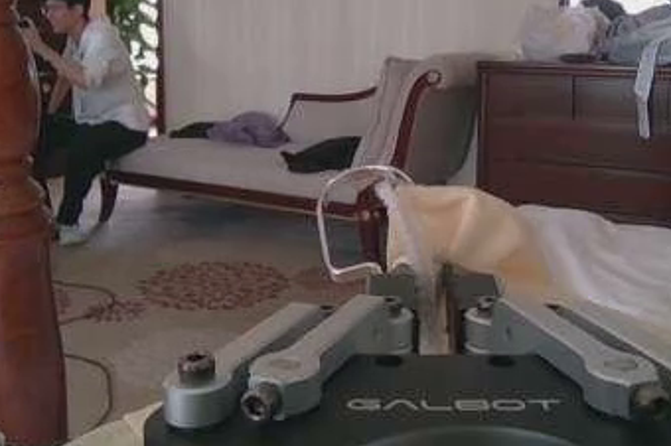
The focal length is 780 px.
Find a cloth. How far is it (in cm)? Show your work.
Pixel: (111, 95)
Opposite edges: (99, 16), (112, 121)
Apparent span = √((112 - 99)² + (121 - 16)²) = 106 px
Physical span ≈ 52.1 cm
Depth = focal length · physical span / apparent span = 780 · 52.1 / 106 = 383.4 cm
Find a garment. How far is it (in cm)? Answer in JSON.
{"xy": [89, 145], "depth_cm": 364.5}
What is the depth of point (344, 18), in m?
4.046
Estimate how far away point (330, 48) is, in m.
4.099
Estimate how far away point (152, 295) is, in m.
2.893
